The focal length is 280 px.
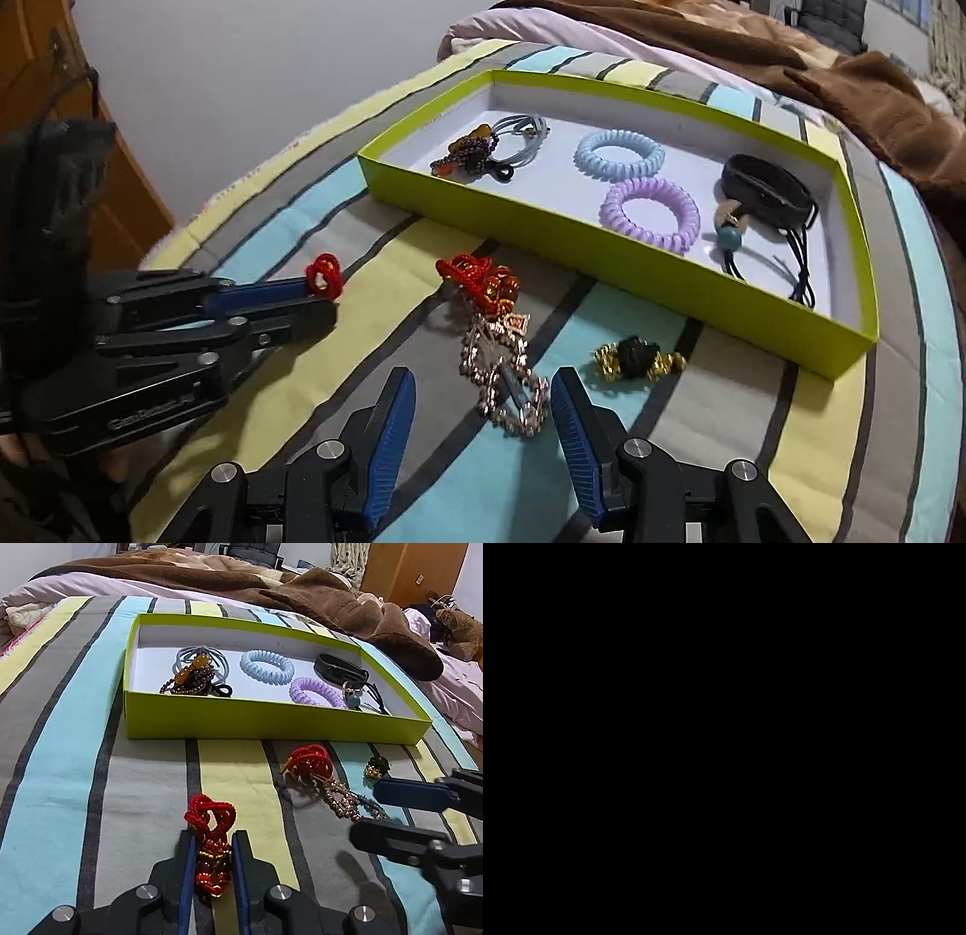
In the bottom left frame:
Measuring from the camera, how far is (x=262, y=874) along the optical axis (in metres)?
0.086

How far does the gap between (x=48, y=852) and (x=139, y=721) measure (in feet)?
0.288

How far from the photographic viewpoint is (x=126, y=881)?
3.86 inches

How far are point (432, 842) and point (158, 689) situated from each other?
0.659 feet

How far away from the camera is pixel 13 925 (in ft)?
0.206

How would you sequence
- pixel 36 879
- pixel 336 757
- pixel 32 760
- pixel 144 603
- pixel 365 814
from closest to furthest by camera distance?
pixel 36 879 < pixel 32 760 < pixel 365 814 < pixel 336 757 < pixel 144 603

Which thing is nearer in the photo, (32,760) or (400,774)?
(32,760)

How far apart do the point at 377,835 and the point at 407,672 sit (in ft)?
2.171

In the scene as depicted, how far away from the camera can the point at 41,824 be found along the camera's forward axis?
102 millimetres

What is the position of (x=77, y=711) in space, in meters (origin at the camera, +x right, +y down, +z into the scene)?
(-0.110, -0.021, 0.163)

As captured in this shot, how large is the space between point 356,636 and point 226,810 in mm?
625

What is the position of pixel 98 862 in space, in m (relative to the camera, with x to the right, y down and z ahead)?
(-0.062, 0.053, 0.100)

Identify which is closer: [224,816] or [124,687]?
[224,816]

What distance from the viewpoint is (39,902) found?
0.076m

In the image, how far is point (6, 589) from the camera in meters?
0.836

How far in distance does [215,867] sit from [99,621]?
1.023 ft

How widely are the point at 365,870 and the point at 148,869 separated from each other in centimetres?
11.5

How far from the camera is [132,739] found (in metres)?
0.158

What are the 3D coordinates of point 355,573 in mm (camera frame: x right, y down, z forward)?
(1089, -1547, 2063)

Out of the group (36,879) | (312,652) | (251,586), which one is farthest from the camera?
(251,586)

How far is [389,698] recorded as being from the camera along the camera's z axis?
11.42 inches

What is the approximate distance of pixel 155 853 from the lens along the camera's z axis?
112mm

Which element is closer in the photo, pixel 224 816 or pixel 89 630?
pixel 224 816
